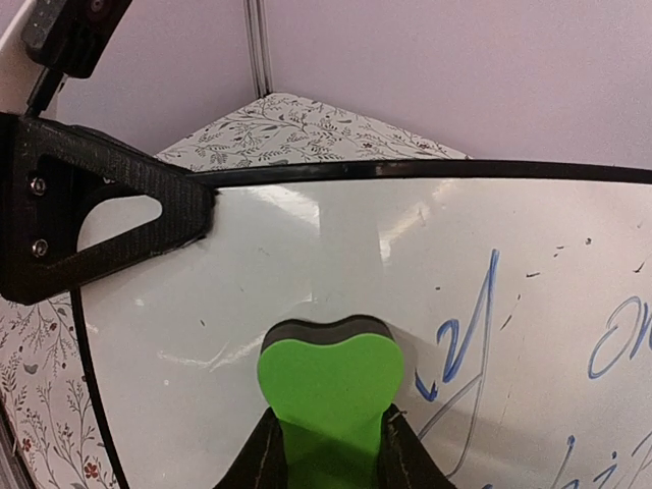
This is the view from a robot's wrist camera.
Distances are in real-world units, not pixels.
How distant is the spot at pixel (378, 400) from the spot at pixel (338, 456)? About 2.1cm.
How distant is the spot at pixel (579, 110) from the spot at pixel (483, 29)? About 17.6cm.
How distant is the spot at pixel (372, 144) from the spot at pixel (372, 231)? About 47.4cm.
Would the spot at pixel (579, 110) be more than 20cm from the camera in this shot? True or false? true
